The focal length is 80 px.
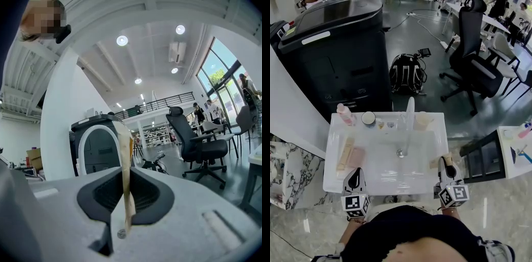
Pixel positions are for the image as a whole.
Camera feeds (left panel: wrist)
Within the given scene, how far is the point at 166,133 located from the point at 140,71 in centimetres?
483.2

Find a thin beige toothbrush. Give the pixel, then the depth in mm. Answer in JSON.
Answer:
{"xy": [125, 174], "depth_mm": 93}

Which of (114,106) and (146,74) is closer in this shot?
(146,74)

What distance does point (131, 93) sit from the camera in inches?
228.11

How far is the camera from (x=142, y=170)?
0.300 ft

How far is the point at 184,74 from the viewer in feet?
14.427

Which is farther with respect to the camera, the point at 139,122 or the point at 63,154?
the point at 139,122

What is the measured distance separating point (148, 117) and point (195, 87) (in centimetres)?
427.7

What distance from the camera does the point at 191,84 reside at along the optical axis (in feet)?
14.718

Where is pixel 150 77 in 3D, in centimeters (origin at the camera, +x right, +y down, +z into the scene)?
(148.0, -408.1, 511.8)

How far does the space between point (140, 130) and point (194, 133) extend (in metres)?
4.784

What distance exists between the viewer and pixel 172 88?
5.142 m

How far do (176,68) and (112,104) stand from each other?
5591 millimetres

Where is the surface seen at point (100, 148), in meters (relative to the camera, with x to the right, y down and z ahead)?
(-0.260, 0.154, 0.639)

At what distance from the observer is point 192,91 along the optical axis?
472.5cm

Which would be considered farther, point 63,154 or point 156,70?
point 156,70

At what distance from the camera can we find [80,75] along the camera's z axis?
1.959m

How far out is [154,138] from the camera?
18.204 ft
